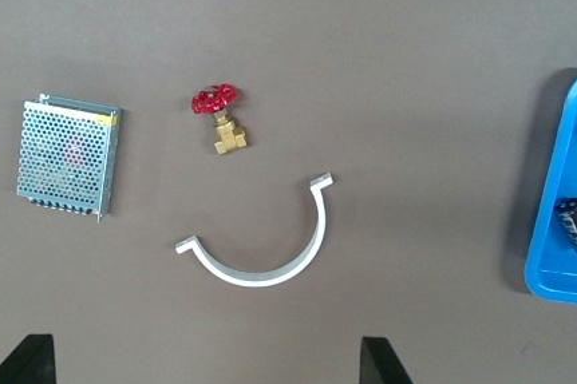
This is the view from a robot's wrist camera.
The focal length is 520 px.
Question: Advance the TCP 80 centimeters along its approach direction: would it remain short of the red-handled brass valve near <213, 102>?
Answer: no

